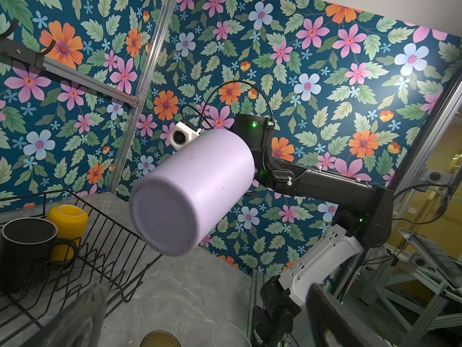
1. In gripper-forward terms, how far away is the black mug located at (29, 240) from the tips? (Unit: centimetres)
Roughly 21.2 cm ahead of the tips.
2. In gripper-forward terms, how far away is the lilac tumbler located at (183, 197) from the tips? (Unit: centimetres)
Roughly 5.3 cm ahead of the tips.
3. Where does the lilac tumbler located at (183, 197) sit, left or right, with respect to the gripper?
Left, no doubt.
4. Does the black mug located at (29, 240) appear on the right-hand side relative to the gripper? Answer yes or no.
No
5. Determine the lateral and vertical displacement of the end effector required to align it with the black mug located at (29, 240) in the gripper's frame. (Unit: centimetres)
Go 30.2 cm left and 15.8 cm down.
